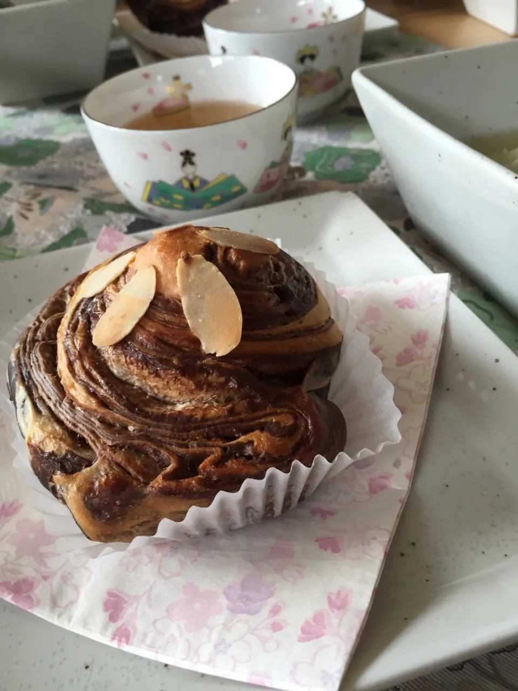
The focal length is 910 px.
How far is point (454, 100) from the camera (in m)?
0.340
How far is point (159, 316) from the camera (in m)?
0.245
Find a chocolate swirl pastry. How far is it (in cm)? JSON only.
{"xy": [177, 377], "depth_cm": 24.2}
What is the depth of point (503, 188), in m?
0.262
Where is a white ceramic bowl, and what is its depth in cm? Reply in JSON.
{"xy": [195, 150], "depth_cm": 32.2}
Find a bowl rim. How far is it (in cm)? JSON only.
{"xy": [177, 62], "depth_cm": 37.3}
